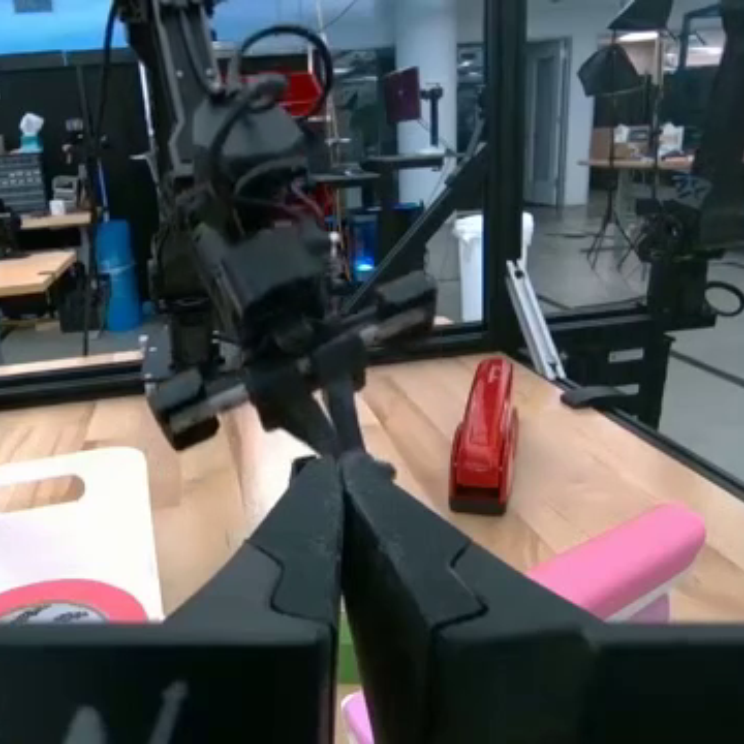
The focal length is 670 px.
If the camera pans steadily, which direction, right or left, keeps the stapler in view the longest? Right
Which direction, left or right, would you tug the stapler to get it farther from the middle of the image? Right
